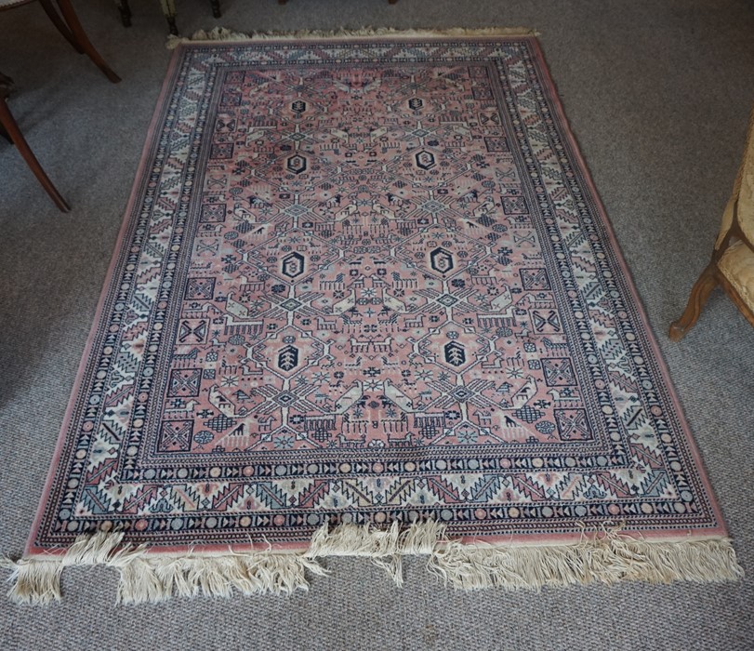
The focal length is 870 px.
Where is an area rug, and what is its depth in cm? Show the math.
Location: (368, 343)
Edges: (100, 310), (669, 382)
Size in pixels = sqrt((669 - 100)**2 + (382 - 310)**2) = 574 px
True size ~ 161.0 cm
Depth = focal length * true size / size in pixels = 870 * 161.0 / 574 = 244.0 cm
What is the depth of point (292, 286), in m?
2.591
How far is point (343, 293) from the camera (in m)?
2.579
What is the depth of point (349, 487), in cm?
220.1
